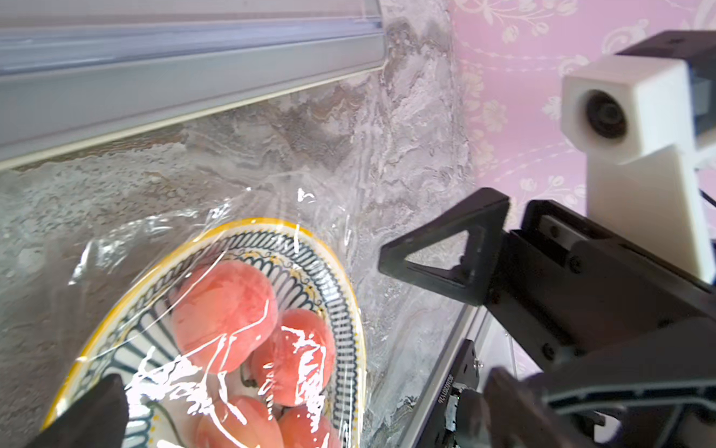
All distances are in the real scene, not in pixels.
range point (306, 297) to point (695, 201)	183 mm
point (314, 392) z distance from camera	217 mm
point (306, 297) distance to camera	233 mm
point (659, 52) camera range	142 mm
closer: point (447, 152) or point (237, 271)	point (237, 271)
depth reading for point (695, 201)	153 mm
distance camera to point (222, 295)	165 mm
